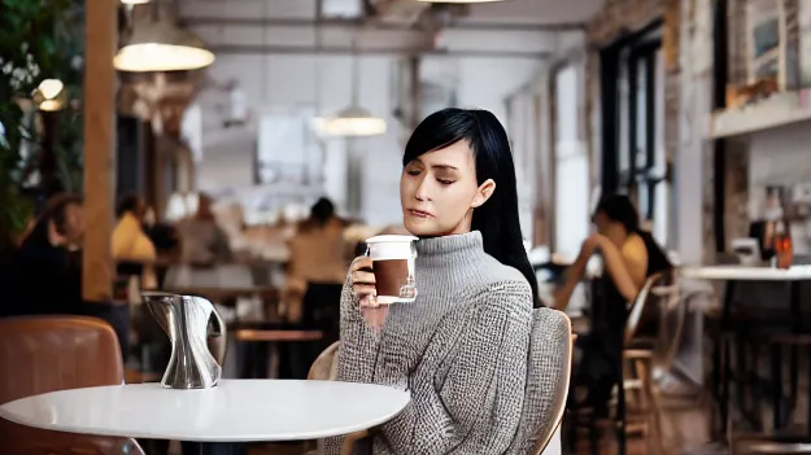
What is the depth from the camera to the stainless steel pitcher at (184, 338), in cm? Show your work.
Edges: (184, 295), (184, 389)
Physical size parallel to the image plane ≈ 17.3 cm
Size in the image = 389 − 295 = 94 px
Focal length ≈ 1250 px
Depth = focal length × physical size ÷ size in the image = 1250 × 17.3 ÷ 94 = 230.1 cm
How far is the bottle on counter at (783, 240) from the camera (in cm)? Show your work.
Edges: (783, 218), (787, 268)
Physical size parallel to the image plane ≈ 18.4 cm
Size in the image = √((787 − 783)² + (268 − 218)²) = 50 px
Depth = focal length × physical size ÷ size in the image = 1250 × 18.4 ÷ 50 = 460.0 cm
